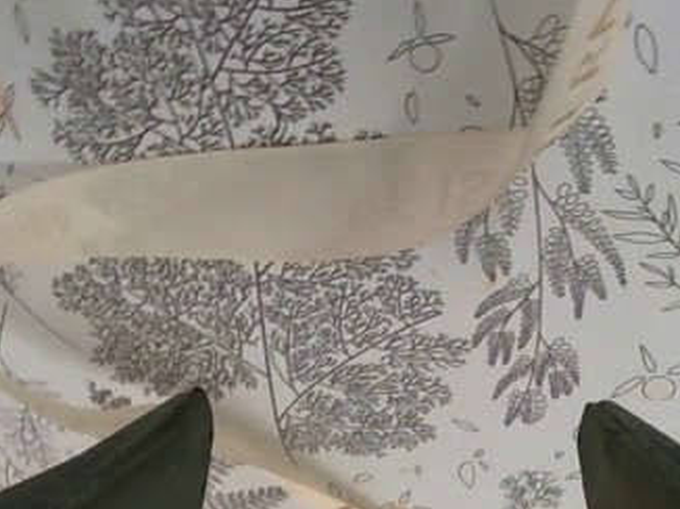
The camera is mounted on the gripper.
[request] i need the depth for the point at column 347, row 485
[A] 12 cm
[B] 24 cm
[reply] [B]
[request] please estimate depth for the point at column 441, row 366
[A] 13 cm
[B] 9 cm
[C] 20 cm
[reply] [C]
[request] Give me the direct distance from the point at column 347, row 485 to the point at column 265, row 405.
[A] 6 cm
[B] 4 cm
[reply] [B]
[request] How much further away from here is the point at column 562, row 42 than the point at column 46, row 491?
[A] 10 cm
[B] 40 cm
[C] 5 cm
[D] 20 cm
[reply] [C]
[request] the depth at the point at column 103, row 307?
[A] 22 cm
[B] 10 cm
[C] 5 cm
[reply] [A]
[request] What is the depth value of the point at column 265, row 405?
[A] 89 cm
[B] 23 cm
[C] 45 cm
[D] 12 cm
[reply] [B]
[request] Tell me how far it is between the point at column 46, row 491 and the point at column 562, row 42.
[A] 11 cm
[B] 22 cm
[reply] [A]
